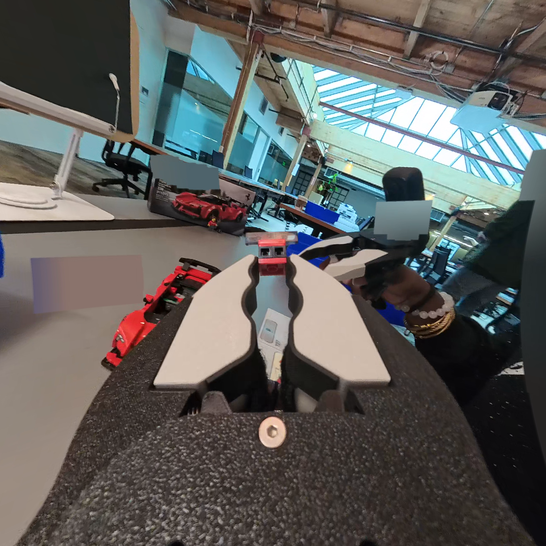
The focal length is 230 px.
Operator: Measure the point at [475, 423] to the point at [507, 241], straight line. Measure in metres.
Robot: 1.59 meters
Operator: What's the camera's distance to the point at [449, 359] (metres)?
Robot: 0.33 meters
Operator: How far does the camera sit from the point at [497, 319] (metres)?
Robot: 2.51 meters
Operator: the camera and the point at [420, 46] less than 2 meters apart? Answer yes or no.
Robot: no
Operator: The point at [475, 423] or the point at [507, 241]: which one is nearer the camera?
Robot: the point at [475, 423]
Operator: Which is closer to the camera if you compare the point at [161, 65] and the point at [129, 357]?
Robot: the point at [129, 357]
